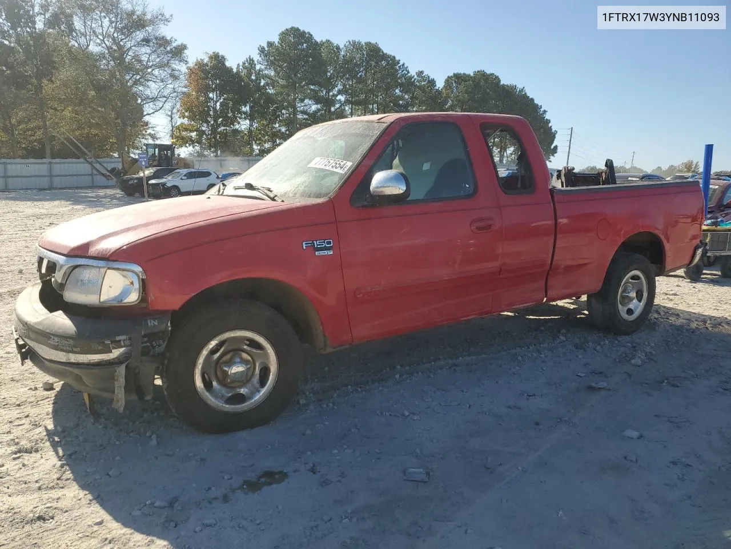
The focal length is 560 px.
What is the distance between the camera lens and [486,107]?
65625mm

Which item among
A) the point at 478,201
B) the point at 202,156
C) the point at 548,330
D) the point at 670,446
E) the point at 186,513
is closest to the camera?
the point at 186,513

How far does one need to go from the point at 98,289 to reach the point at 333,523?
177 centimetres

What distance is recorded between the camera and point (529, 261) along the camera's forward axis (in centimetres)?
464

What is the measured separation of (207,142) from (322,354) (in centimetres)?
5505

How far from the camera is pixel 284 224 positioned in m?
3.48

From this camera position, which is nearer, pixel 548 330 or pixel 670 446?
pixel 670 446

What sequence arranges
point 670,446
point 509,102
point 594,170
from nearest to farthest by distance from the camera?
point 670,446 < point 594,170 < point 509,102

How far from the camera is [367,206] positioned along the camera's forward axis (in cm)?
378

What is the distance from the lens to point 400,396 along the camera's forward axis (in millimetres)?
4152

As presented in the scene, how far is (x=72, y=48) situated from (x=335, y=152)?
44.2 m

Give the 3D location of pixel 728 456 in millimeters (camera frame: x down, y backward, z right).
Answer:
(1091, -3396, 2183)

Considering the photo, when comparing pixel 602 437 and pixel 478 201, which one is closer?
pixel 602 437

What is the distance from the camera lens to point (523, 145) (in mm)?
4953

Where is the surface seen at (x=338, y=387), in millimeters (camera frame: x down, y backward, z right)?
(860, -4305, -202)

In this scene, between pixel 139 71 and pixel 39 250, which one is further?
pixel 139 71

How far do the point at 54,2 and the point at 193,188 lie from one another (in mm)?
25906

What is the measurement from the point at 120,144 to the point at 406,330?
43.5 metres

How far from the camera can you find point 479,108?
64062mm

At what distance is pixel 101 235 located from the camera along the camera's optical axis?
3307 millimetres

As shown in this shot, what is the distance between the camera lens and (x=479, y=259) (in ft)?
14.1

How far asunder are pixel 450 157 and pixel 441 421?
6.55ft

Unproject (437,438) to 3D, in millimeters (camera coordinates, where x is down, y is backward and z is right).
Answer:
(1025, -3537, 449)
